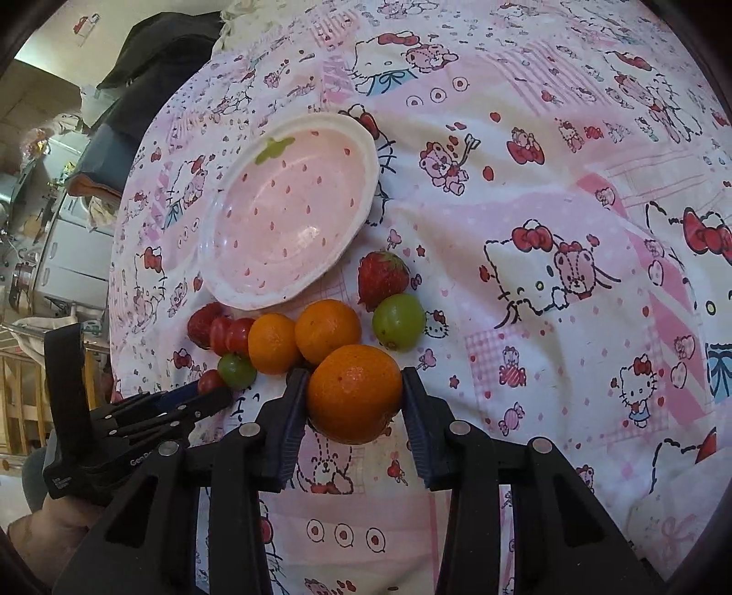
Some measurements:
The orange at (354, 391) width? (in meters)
about 0.034m
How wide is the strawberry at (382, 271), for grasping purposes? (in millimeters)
about 32mm
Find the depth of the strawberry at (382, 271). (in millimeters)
about 161mm
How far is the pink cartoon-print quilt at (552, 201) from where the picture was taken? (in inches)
about 5.1in
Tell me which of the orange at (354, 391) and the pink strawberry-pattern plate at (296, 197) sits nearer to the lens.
the orange
